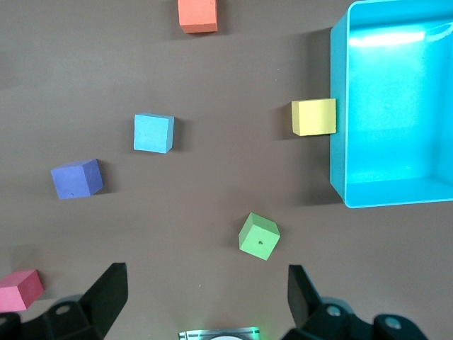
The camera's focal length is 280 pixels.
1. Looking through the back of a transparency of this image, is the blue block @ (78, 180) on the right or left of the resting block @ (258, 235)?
right
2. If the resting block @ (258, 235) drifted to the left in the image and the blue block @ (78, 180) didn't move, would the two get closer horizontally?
yes
